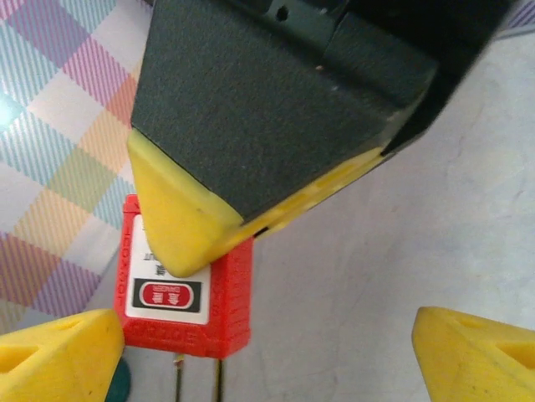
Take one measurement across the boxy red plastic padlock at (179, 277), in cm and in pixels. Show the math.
True span ≈ 3.9 cm
Edges: (118, 271), (250, 284)
Apparent span = √((250 − 118)² + (284 − 271)²) = 133 px
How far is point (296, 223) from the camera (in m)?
0.43
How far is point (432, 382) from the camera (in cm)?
8.4
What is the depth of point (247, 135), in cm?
6.2
